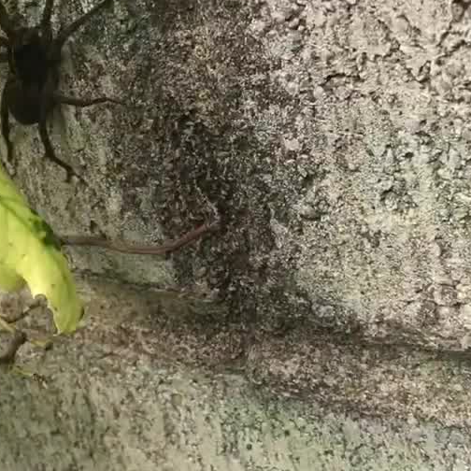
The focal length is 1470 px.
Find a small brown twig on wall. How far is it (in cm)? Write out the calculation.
Location: (140, 247)
Opposite edges: (63, 245), (218, 227)
Apparent span = sqrt((218 - 63)^2 + (245 - 227)^2) = 156 px
True span ≈ 4.5 cm
Distance from the camera = focal length * true span / apparent span = 1470 * 4.5 / 156 = 42.4 cm
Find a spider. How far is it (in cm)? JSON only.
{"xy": [29, 60], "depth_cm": 40.8}
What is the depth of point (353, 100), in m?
0.379
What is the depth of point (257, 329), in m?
0.436
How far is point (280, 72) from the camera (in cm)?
38.5
